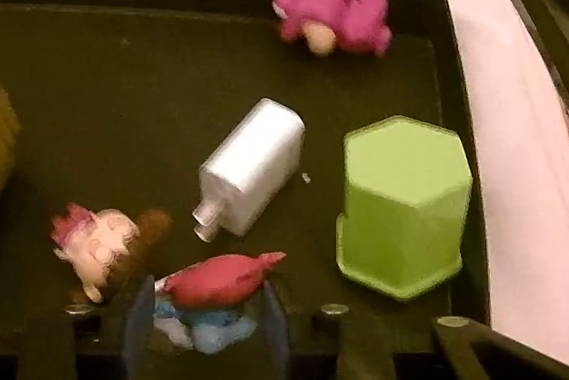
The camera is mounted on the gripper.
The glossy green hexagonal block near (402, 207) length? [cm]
Somewhere around 6.9 cm.
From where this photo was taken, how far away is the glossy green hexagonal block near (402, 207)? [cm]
The depth is 17.5 cm.
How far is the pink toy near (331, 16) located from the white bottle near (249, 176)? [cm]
That's roughly 11.7 cm.
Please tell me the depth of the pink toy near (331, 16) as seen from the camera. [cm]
Around 27.9 cm.
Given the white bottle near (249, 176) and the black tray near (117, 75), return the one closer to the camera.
Should be the white bottle.
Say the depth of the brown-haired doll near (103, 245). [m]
Looks like 0.199 m.
